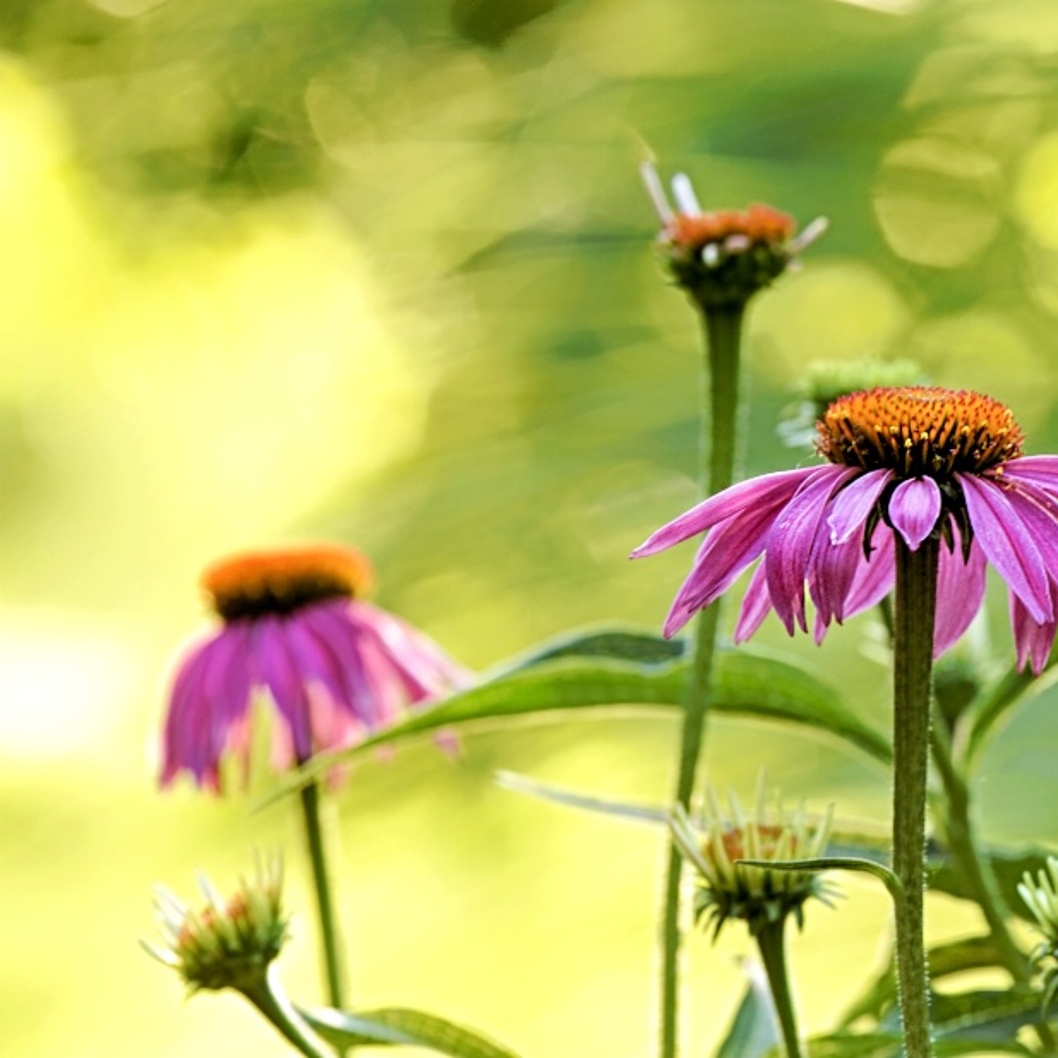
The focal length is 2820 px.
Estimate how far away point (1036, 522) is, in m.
0.421
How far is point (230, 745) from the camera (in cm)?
66.2
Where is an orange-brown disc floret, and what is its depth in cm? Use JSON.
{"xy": [919, 432], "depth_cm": 43.1}
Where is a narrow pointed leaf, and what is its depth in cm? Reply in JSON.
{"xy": [638, 683], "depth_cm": 52.2}
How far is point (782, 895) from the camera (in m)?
0.459
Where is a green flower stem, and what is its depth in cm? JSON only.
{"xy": [913, 781], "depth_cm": 40.6}
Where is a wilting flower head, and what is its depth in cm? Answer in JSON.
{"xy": [937, 504], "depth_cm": 41.2}
